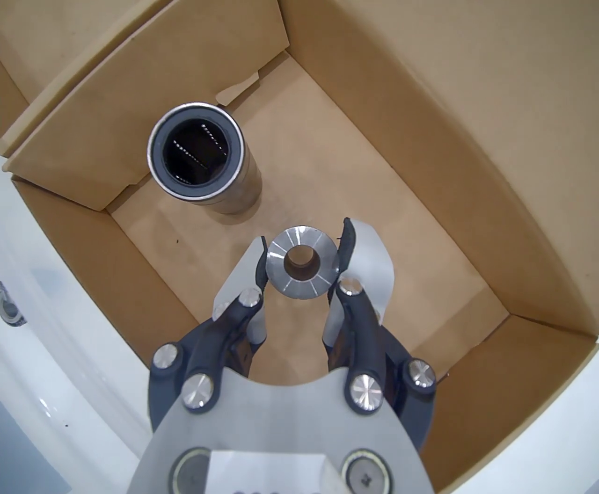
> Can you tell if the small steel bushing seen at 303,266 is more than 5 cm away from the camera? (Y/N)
Y
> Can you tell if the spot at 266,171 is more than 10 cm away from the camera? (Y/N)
Y
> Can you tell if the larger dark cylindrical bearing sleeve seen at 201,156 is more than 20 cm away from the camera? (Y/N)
N
